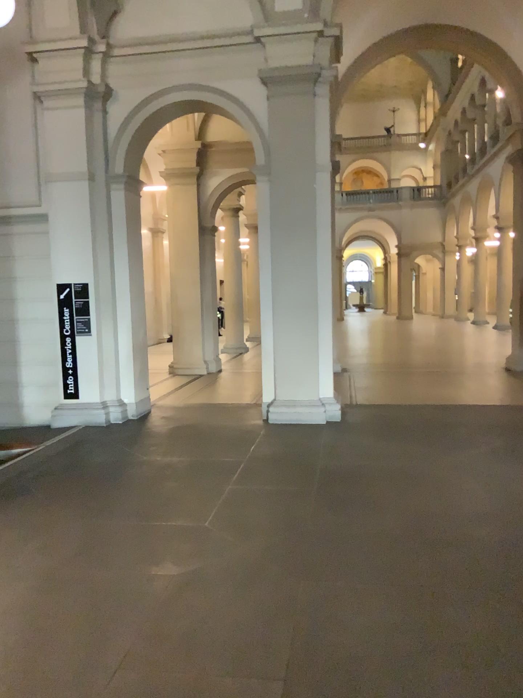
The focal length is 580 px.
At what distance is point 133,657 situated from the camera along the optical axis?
2533 millimetres

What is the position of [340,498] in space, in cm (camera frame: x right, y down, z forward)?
(61, 120, 438)

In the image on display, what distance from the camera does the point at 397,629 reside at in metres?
2.69

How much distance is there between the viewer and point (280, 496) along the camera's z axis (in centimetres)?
448

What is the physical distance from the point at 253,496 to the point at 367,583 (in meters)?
1.54

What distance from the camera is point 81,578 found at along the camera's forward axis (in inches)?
128

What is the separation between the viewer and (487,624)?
2715 millimetres

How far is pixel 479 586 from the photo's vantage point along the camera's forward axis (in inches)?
120

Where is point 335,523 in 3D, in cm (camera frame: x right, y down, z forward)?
(51, 124, 392)

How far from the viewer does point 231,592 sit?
10.0 ft

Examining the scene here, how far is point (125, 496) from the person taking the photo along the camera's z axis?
4566 millimetres

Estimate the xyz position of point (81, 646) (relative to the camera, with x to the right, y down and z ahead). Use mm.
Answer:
(-809, 1379, 2609)

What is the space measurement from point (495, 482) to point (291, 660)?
2.77 m

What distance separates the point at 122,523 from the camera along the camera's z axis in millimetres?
4023
